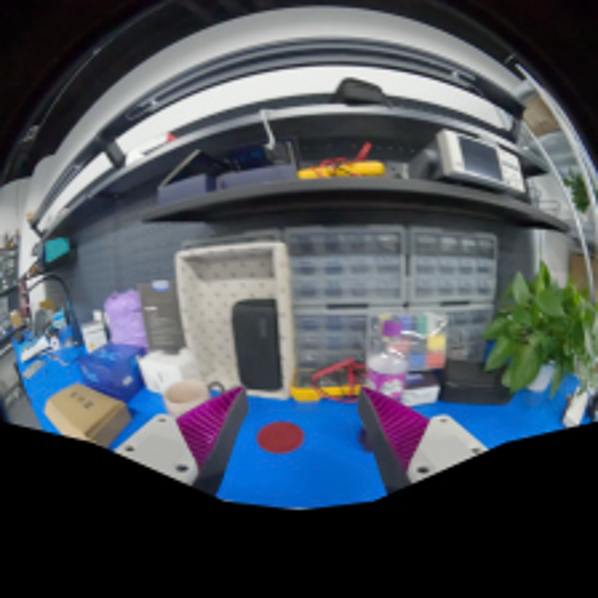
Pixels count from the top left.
[request] point x=332, y=388 further from lens than point x=204, y=118
[reply] no
[request] point x=340, y=447 or point x=391, y=273 nearer to camera
[reply] Looks like point x=340, y=447.
[request] Estimate the real-world distance between point x=273, y=473 and point x=204, y=118. No need to be exact.
[reply] About 98 centimeters apart.
[request] At what distance from the camera does point x=372, y=284 appear? No need to be exact.
[reply] Close to 52 centimeters.
[request] For this image, is point x=252, y=449 less than 56 centimeters away from the camera?
[reply] yes
[request] So how far away from us is point x=273, y=473 in this picture? No need to be exact.
[reply] Depth: 29 centimeters.
